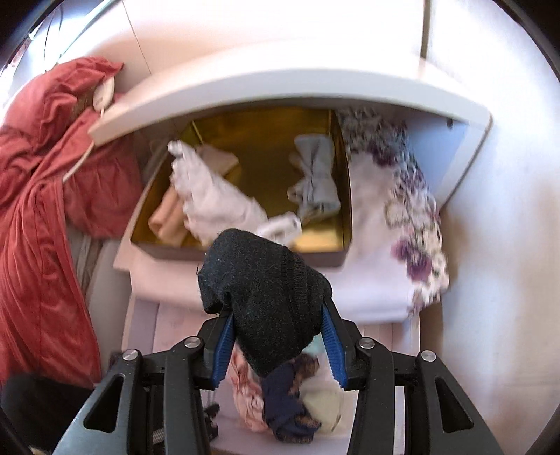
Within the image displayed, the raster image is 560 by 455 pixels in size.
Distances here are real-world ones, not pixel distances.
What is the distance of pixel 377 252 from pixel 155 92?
34.3 cm

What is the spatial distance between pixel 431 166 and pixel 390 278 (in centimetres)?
18.8

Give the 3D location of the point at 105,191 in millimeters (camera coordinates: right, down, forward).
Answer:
(-310, -96, 286)

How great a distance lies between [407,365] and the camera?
0.221ft

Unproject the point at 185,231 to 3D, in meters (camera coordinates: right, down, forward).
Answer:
(-0.125, -0.018, 0.271)

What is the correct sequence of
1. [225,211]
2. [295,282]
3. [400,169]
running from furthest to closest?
[400,169], [225,211], [295,282]

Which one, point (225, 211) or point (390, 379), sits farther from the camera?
point (225, 211)

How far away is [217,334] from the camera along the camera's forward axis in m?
0.089

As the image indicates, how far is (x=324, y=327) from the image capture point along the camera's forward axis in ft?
0.357

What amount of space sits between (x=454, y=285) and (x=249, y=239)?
0.332m

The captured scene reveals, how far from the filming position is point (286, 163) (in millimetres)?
344

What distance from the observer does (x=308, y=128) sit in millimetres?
361

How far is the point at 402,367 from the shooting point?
0.220 ft

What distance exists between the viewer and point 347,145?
1.165ft

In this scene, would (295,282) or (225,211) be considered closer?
(295,282)

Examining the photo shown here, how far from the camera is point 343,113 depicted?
380 millimetres

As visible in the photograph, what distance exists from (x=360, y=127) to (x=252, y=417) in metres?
0.554

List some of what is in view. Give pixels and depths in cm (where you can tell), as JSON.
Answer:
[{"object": "folded white floral cloth", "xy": [385, 273], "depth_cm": 25.1}, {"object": "gold-lined brown box", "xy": [259, 169]}, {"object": "red quilted jacket", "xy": [42, 217]}, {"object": "shelf board", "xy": [280, 91], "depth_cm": 16.7}, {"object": "black knitted sock", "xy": [266, 298], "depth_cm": 11.1}]
